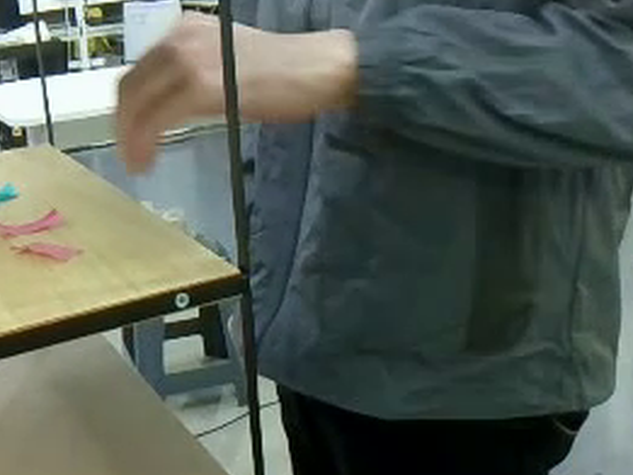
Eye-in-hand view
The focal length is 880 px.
(1) How far does the camera sit from the shelf at (8, 306)?
Solution: 42.6 centimeters
(2) closest to cam between the spot at (595, 229) and the spot at (622, 420)?
Solution: The spot at (595, 229)
(3) The spot at (631, 313) — depth?
Solution: 273.2 centimeters
(4) What's the distance to the spot at (127, 10) from the camera position?
Solution: 550.0 centimeters
(5) The spot at (180, 86) and the spot at (394, 233): which one is nearer to the camera?
Solution: The spot at (180, 86)
(6) Can you measure the spot at (595, 229) to the shelf at (8, 306)?
Solution: 40.7 centimeters
